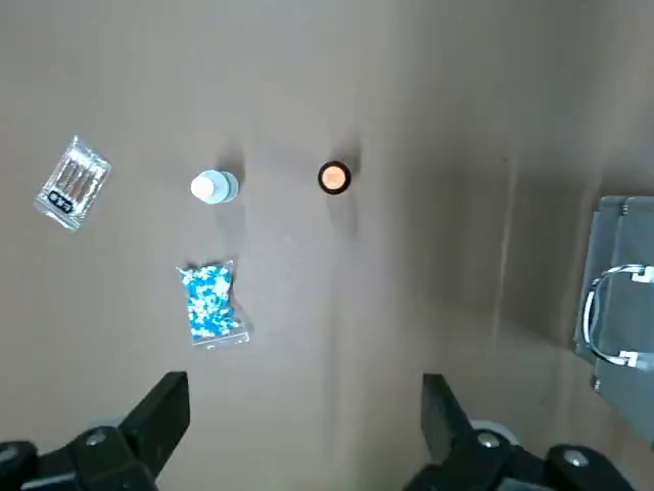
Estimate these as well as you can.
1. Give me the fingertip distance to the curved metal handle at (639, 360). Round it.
about 0.43m
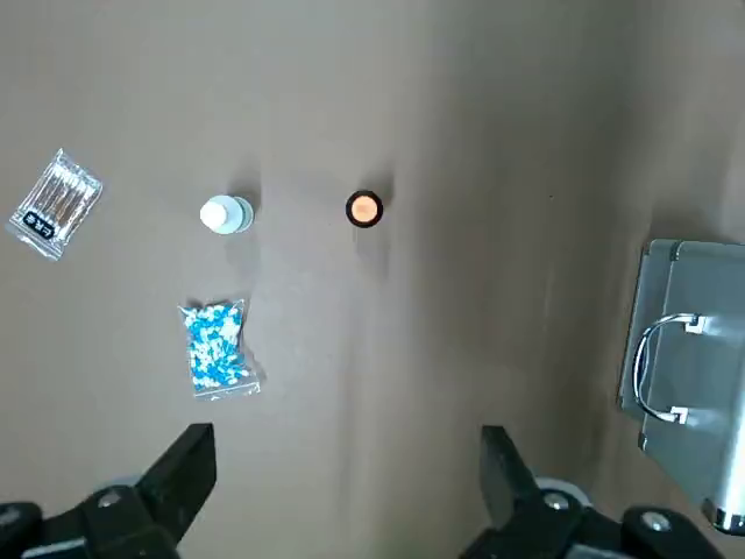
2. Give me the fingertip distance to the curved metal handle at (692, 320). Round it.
about 0.42m
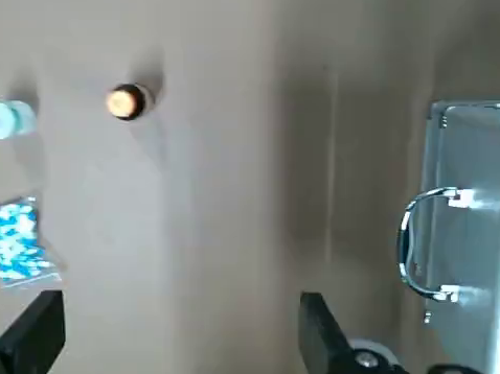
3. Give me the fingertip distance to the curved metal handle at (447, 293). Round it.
about 0.34m
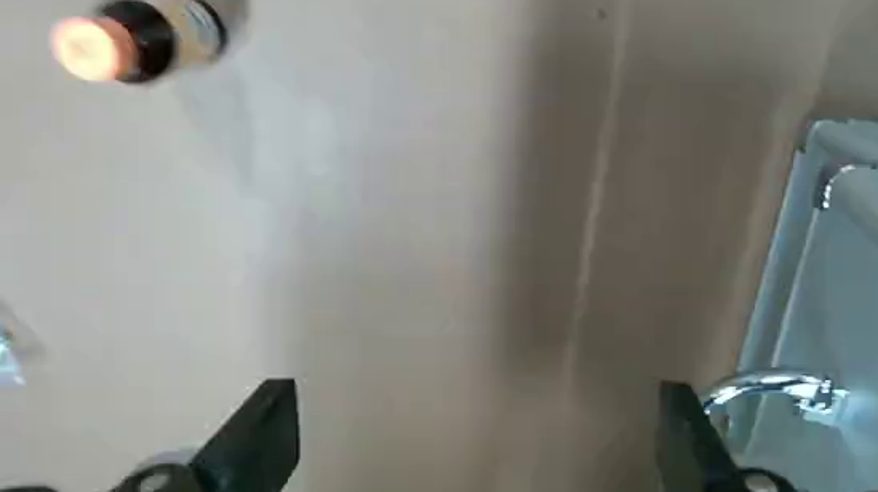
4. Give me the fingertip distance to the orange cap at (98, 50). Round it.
about 0.26m
